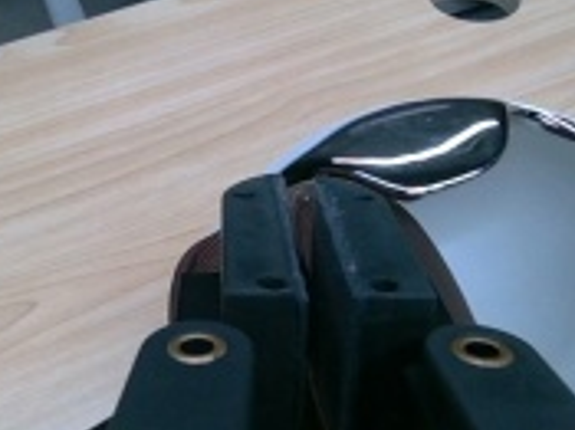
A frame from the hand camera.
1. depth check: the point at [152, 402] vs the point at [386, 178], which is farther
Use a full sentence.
Of the two, the point at [152, 402] and the point at [386, 178], the farther is the point at [386, 178].
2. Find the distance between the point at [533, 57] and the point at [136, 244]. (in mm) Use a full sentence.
The Euclidean distance from the point at [533, 57] to the point at [136, 244] measures 223 millimeters.
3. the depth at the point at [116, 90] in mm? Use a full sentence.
The point at [116, 90] is at a depth of 353 millimeters.
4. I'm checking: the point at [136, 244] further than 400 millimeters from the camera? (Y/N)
N
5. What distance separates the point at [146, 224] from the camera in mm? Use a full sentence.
Relative to the camera, the point at [146, 224] sits at a depth of 297 millimeters.
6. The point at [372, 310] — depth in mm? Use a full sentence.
Measured from the camera, the point at [372, 310] is 78 millimeters away.
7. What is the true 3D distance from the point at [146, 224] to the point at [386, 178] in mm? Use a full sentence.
The Euclidean distance from the point at [146, 224] to the point at [386, 178] measures 164 millimeters.
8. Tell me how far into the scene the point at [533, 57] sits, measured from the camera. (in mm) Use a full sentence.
The scene depth at the point at [533, 57] is 370 millimeters.
